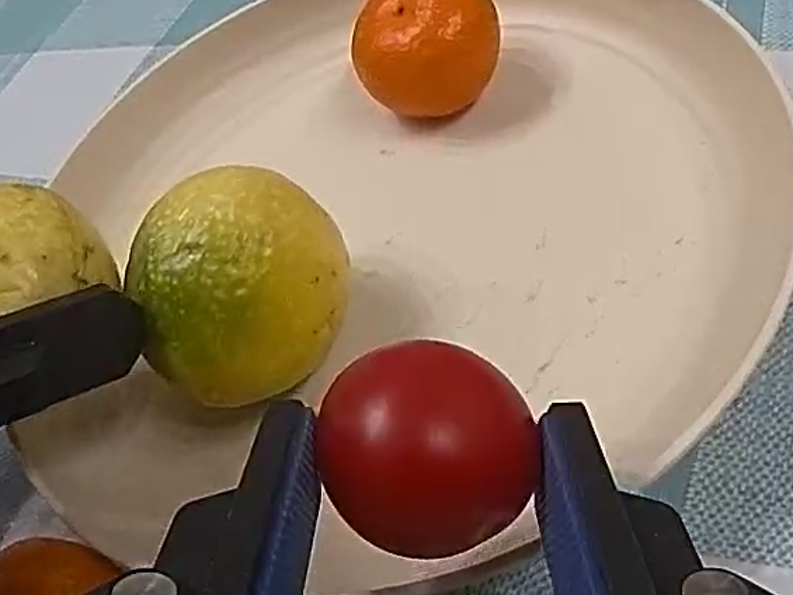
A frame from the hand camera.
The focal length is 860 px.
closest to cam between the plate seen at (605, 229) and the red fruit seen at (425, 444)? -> The red fruit.
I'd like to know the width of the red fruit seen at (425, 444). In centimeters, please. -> 3 cm.
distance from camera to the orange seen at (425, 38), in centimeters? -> 22 cm.
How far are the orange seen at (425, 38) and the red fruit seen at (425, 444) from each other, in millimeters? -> 131 mm.
